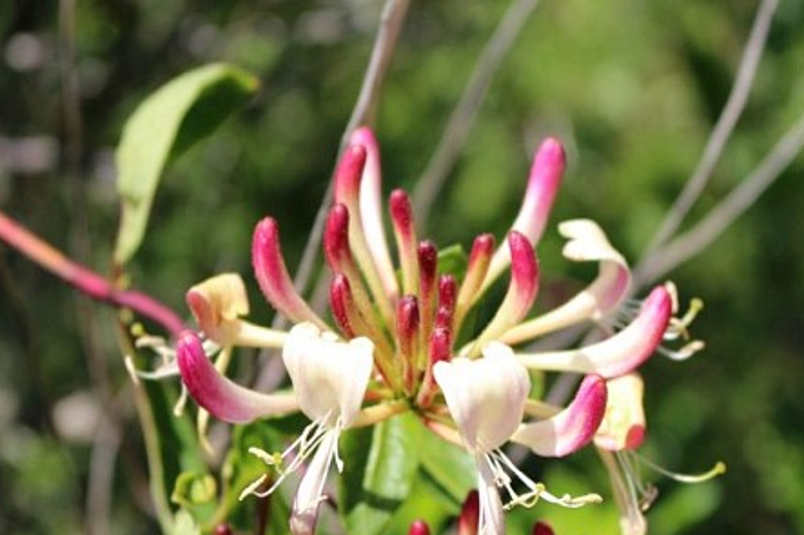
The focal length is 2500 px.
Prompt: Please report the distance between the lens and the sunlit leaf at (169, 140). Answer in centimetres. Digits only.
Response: 36.3

